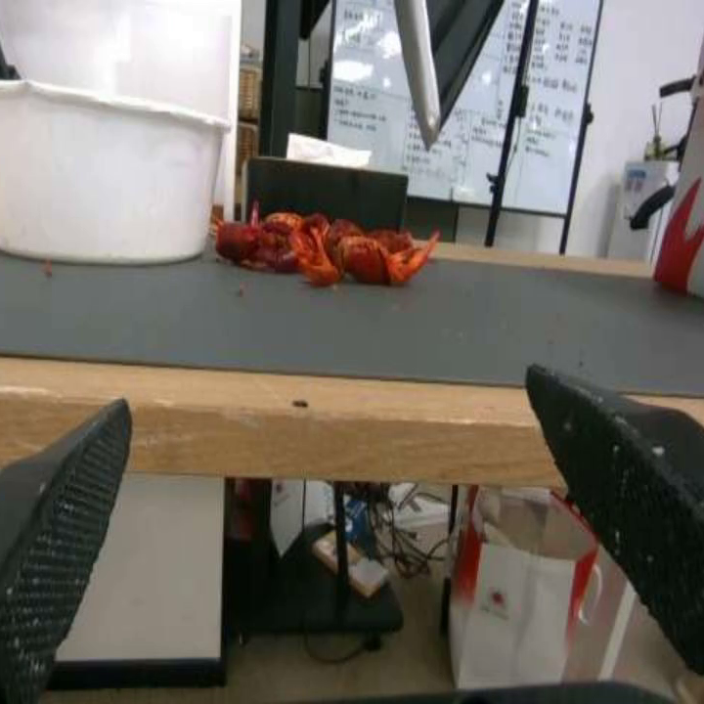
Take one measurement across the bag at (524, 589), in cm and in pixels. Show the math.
Actual size ≈ 31.4 cm
Edge pixels: (452, 586), (599, 593)
Size in pixels = √((599 - 452)² + (593 - 586)²) = 147 px
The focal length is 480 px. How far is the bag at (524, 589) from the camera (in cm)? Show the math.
Depth = focal length · actual size / size in pixels = 480 · 31.4 / 147 = 102.5 cm
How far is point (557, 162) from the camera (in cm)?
258.1
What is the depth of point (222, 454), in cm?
16.9
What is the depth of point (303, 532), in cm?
133.4
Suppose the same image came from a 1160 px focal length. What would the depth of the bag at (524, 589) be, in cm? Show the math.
Depth = focal length · actual size / size in pixels = 1160 · 31.4 / 147 = 247.8 cm
